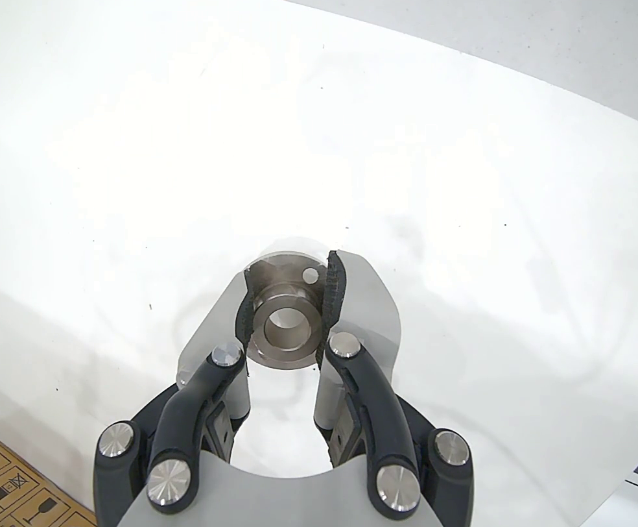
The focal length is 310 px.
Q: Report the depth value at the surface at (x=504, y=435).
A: 0.145m
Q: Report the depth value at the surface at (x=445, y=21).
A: 0.679m
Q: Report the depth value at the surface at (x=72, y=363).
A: 0.201m
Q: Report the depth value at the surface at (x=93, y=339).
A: 0.193m
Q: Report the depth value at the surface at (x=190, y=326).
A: 0.174m
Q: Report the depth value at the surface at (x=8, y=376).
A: 0.222m
